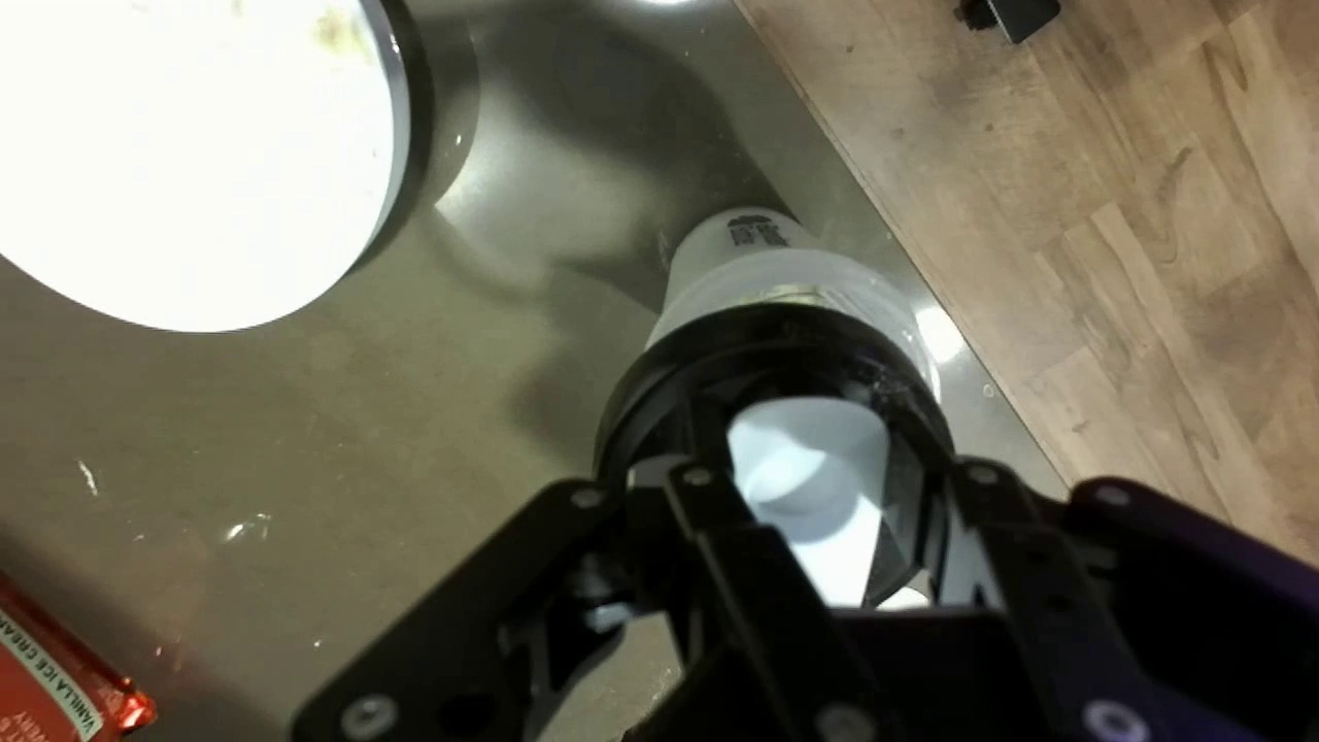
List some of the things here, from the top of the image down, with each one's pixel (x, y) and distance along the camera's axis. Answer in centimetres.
1. white round plate: [176, 165]; 25.5 cm
2. black plastic object: [681, 397]; 16.4 cm
3. red ice cream wrapper: [54, 687]; 40.0 cm

